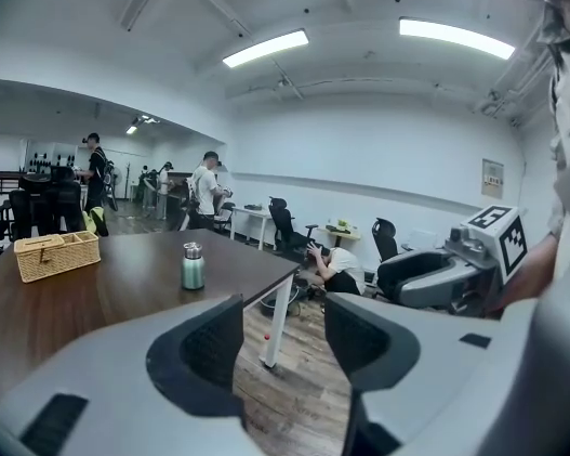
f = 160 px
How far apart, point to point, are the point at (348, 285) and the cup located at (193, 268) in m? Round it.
1.6 m.
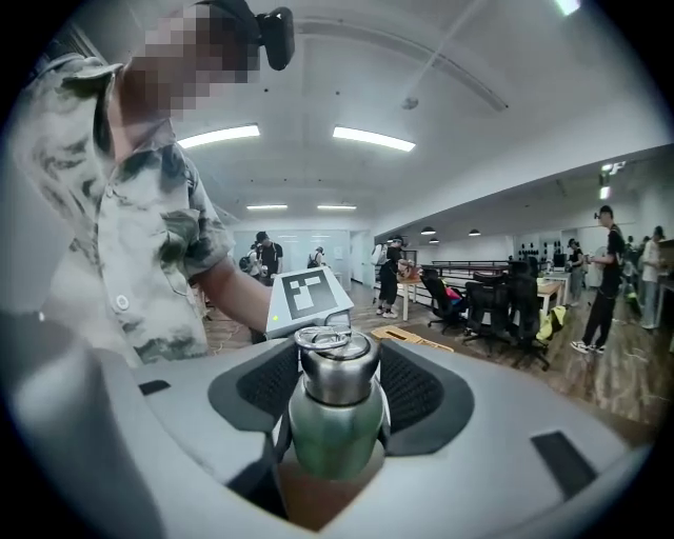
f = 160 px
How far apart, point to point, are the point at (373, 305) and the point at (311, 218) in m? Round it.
3.9 m.
